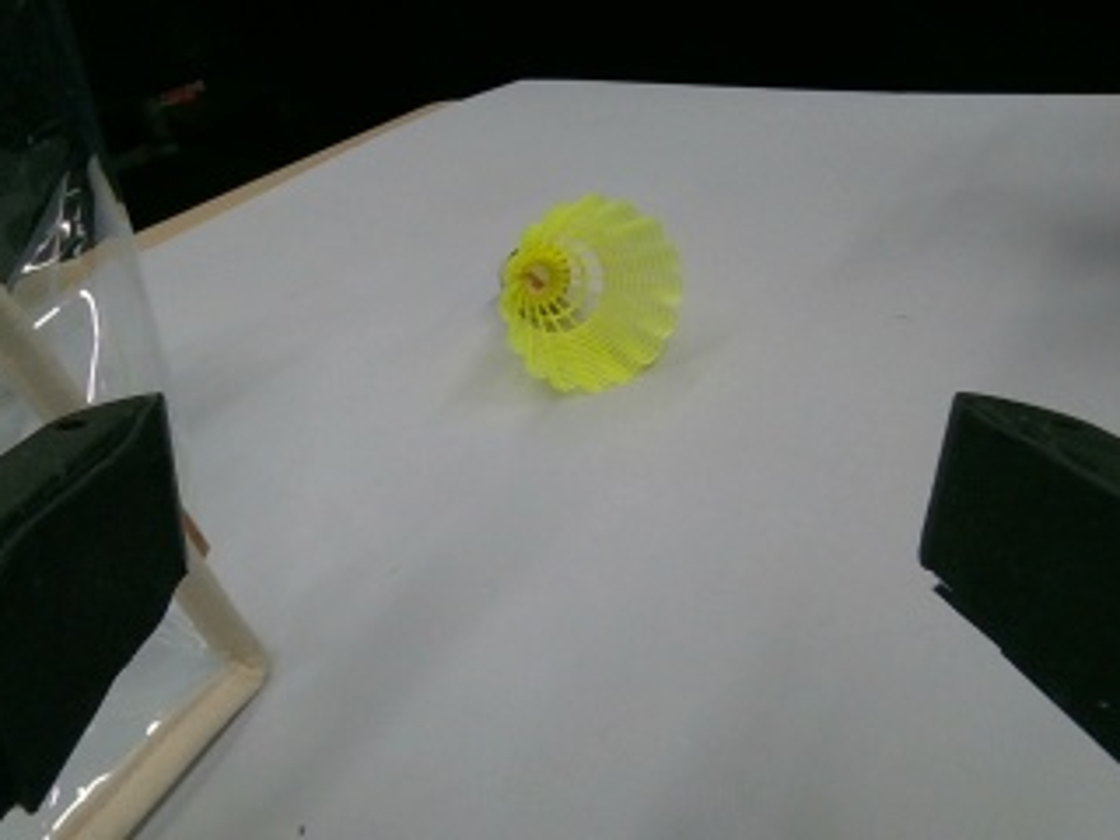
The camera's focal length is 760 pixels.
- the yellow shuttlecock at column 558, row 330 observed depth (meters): 0.272
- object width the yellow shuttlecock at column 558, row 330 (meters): 0.061
